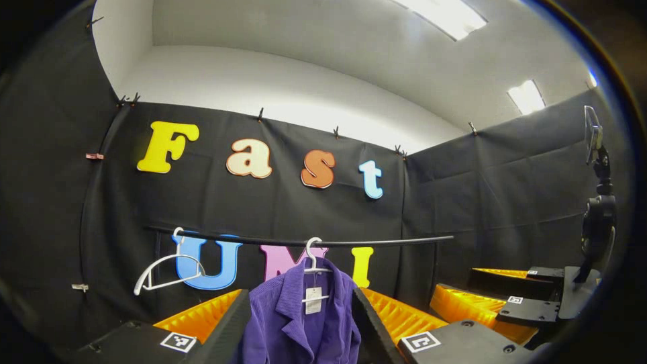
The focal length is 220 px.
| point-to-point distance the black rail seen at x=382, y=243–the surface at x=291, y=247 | 22.1 inches. |
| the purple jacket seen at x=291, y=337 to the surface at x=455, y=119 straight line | 152.6 inches. |
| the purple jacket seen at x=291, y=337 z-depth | 13.5 inches. |
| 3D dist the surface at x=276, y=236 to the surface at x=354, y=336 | 24.7 inches. |
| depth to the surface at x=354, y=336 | 17.9 inches. |
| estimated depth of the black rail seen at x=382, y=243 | 20.4 inches. |
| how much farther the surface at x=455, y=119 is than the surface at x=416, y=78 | 26.2 inches. |
